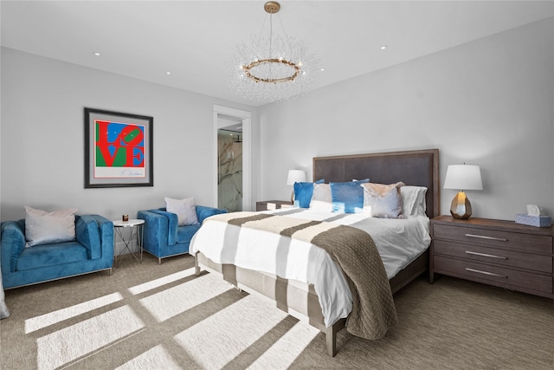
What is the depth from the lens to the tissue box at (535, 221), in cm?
254.1
